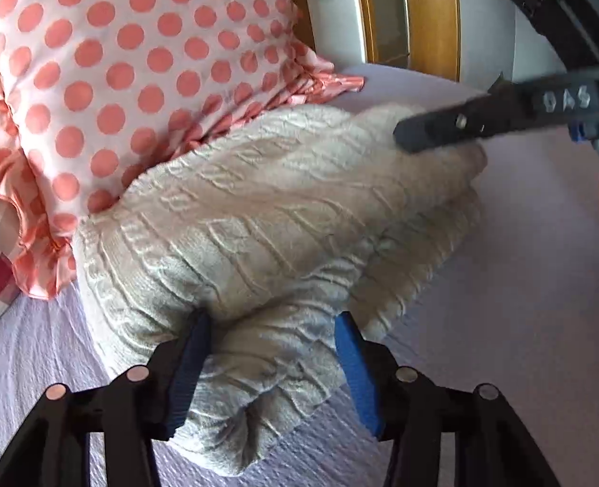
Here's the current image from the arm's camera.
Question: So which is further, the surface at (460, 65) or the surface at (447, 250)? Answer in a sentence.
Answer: I'd go with the surface at (460, 65).

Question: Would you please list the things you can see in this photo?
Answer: I can see a folded cable-knit garment or blanket, a polka-dot pillow, a lilac sheet, and black gripper parts with blue tips.

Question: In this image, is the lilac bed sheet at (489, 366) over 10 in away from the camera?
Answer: no

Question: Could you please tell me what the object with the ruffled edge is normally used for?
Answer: It is a pillow, normally used for resting one's head on or for decoration.

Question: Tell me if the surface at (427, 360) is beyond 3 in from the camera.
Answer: yes

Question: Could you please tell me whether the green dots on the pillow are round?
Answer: They are round, but coral pink, not green.

